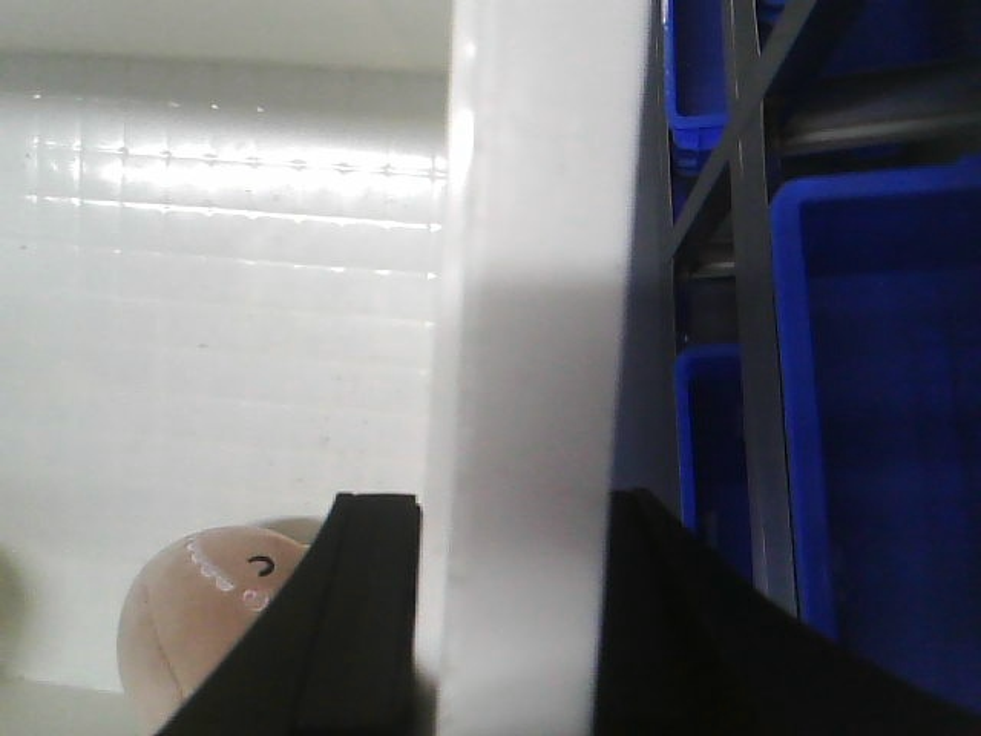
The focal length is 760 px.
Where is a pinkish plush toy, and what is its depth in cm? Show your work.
Location: (203, 591)
Opposite edges: (123, 684), (255, 528)
Size in the image = √((255 - 123)² + (684 - 528)²) = 204 px
True size ≈ 7.8 cm
Depth = focal length × true size / size in the image = 760 × 7.8 / 204 = 29.1 cm
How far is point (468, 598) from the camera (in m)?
0.074
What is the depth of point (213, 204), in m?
0.299
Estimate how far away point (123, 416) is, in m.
0.307
